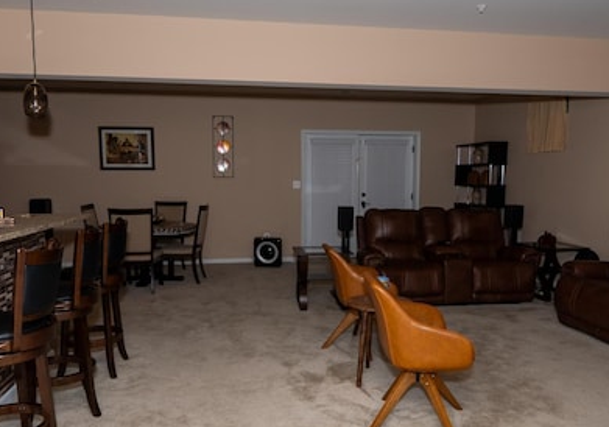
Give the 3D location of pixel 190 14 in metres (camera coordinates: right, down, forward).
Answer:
(-0.90, -1.56, 4.42)

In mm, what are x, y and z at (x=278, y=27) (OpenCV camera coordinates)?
(-224, -1537, 4680)

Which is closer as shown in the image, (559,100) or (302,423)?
(302,423)

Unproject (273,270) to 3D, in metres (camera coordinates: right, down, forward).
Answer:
(-0.44, 0.80, 7.71)

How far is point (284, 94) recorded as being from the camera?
26.5 feet

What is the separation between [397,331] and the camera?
2.69m

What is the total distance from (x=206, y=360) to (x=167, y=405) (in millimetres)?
810

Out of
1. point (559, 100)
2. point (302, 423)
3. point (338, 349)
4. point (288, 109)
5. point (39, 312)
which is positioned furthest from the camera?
point (288, 109)

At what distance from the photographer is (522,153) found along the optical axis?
7.53 meters

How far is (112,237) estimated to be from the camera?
372 centimetres

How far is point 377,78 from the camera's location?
4.91 meters

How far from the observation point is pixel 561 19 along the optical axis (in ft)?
15.2

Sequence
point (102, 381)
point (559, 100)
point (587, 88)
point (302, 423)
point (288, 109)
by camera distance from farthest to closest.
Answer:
1. point (288, 109)
2. point (559, 100)
3. point (587, 88)
4. point (102, 381)
5. point (302, 423)

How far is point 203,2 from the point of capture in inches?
161

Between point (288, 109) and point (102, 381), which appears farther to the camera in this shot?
point (288, 109)

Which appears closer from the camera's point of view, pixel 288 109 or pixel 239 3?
pixel 239 3

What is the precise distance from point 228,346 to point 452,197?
5686mm

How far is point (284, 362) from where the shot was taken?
3979 millimetres

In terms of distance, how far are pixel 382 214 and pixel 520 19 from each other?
2.35 metres

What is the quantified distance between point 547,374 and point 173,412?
97.3 inches

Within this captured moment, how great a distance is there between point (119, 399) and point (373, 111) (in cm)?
635

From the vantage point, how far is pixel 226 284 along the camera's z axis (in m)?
6.76

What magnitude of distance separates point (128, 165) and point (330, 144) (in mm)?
3033
